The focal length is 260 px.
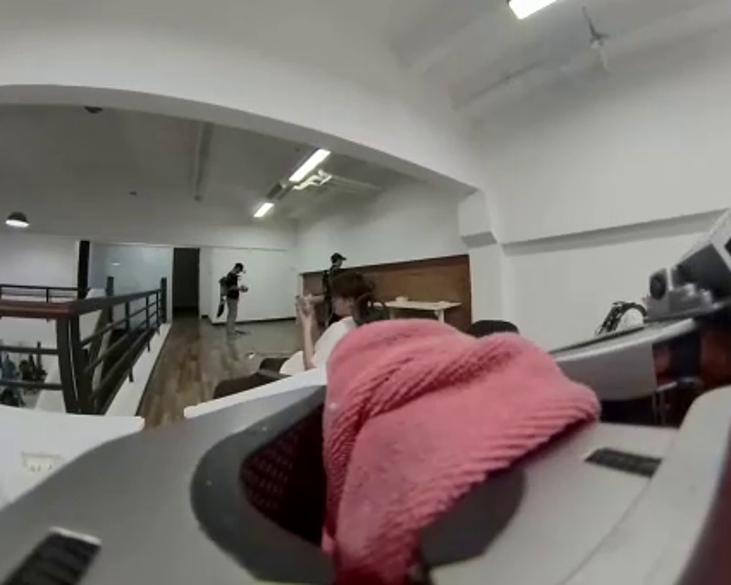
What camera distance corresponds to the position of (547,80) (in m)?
1.838

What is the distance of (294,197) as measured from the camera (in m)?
5.012

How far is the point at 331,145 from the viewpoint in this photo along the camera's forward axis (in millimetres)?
1659

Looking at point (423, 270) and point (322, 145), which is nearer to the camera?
point (322, 145)

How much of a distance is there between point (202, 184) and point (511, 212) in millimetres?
5400

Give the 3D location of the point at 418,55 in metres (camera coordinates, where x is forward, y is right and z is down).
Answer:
(1.790, 0.545, -2.161)

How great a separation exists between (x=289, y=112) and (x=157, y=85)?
2.622 feet

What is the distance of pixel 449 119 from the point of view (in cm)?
238.3

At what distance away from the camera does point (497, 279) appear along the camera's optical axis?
2795 mm

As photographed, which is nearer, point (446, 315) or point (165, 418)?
point (165, 418)

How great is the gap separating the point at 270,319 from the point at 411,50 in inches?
208.81

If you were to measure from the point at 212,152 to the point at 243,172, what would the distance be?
0.866 metres

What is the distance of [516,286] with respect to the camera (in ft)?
9.051

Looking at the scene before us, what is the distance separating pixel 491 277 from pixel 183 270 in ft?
19.435

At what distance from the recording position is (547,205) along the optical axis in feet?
7.473

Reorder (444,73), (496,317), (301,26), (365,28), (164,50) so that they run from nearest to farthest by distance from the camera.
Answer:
1. (164,50)
2. (301,26)
3. (365,28)
4. (444,73)
5. (496,317)

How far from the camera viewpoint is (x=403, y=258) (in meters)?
4.055

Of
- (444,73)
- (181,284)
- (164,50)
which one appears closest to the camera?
(164,50)

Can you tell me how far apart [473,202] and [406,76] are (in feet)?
5.060

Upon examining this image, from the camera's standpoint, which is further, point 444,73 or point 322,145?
point 444,73

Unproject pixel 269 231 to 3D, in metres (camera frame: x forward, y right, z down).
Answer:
(5.318, -2.117, -1.323)

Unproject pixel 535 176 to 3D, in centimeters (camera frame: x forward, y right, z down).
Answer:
(230.5, 182.3, -116.1)

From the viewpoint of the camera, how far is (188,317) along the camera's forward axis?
5.118 metres
